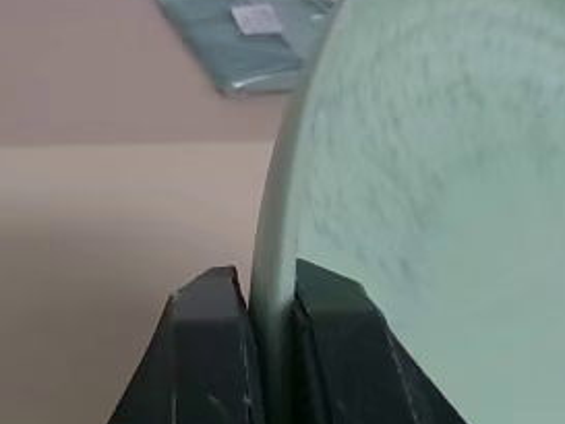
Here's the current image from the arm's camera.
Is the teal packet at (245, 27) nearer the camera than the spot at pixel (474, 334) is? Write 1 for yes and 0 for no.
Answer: 0
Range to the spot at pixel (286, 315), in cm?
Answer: around 8.2 centimeters
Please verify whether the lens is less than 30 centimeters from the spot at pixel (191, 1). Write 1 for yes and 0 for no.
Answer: 0
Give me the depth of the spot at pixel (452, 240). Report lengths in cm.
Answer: around 14.6 centimeters
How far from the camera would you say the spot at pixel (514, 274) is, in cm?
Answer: around 15.5 centimeters
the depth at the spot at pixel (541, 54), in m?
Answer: around 0.179 meters
